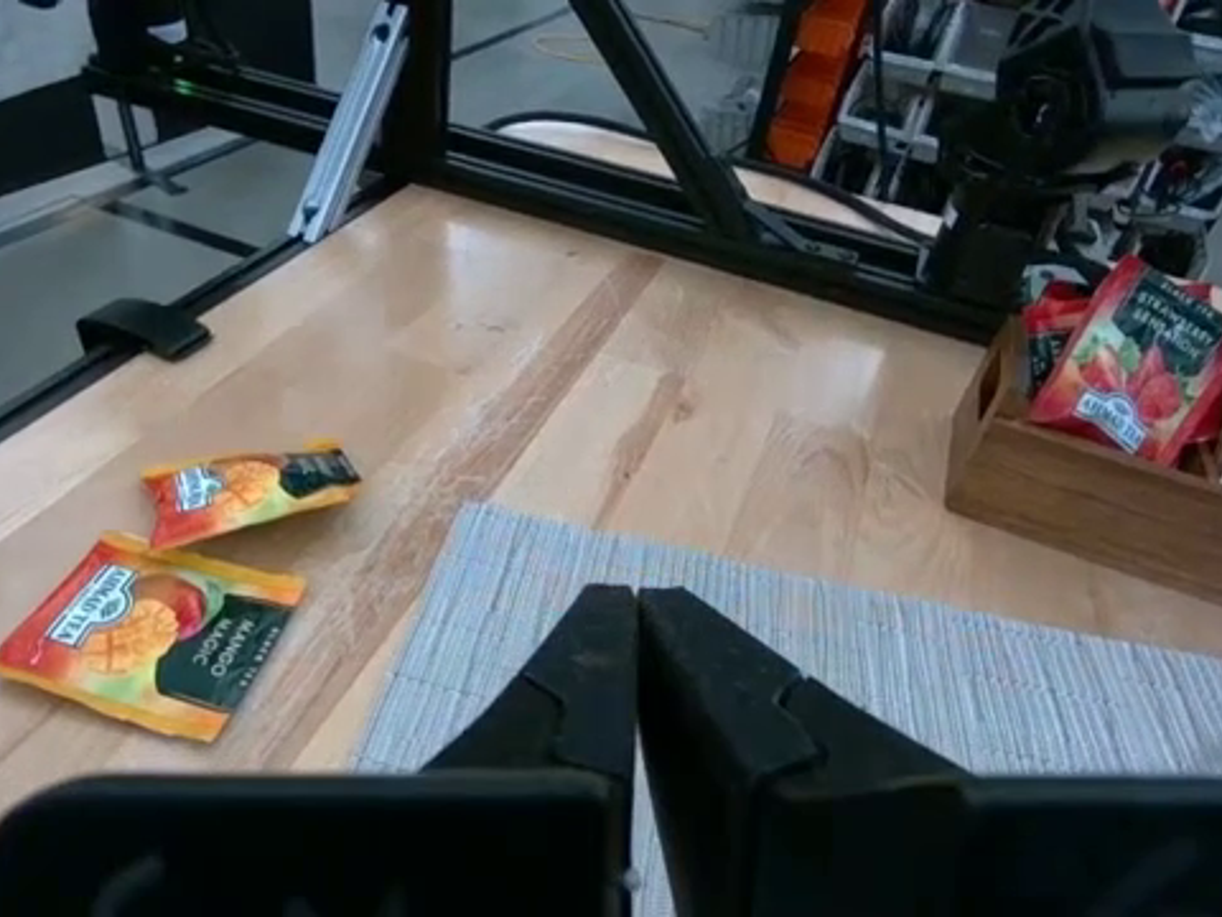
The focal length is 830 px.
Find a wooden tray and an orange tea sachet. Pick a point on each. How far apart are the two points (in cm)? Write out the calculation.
Wooden tray: at (1144, 518), depth ≈ 32.2 cm
Orange tea sachet: at (148, 638), depth ≈ 25.9 cm
Gap across the image ≈ 36.2 cm
Depth gap = 32.2 - 25.9 = 6.3 cm
Distance = √(gap across the image² + depth gap²) = √(36.2² + 6.3²) = 36.7 cm
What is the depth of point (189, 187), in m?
2.438
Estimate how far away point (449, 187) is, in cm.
55.2
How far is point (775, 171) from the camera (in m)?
0.641
